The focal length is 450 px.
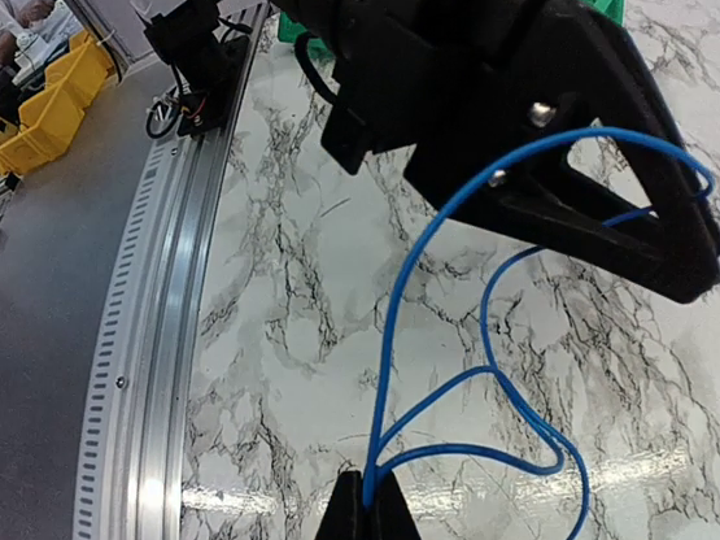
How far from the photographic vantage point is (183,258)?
39.6 cm

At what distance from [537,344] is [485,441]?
2.72 inches

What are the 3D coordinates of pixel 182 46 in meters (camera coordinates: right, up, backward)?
(-0.206, 0.258, -0.446)

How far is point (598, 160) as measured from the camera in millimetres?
315

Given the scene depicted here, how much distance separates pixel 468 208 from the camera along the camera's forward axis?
4.85 inches

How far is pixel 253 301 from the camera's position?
0.346m

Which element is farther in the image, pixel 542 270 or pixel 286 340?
pixel 286 340

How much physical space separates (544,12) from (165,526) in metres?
0.365

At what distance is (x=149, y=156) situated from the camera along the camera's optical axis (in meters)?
0.506

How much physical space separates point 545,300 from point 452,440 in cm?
10.9

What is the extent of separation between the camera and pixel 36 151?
0.591m

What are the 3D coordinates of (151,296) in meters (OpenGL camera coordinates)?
(-0.194, -0.025, -0.386)

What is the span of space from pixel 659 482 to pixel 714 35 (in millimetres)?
466

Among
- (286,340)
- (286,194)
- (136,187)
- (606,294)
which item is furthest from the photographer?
(136,187)

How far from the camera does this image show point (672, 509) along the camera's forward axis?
18.9 cm

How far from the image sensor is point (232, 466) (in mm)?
284

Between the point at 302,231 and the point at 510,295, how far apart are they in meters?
0.174

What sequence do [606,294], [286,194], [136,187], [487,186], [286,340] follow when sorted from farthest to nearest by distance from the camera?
[136,187] → [286,194] → [286,340] → [606,294] → [487,186]

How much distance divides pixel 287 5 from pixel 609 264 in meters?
0.141

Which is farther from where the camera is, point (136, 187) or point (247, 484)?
point (136, 187)

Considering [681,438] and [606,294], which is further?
[606,294]

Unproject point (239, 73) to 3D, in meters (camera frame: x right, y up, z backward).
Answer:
(-0.158, 0.256, -0.533)

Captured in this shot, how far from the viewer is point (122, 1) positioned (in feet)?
1.978
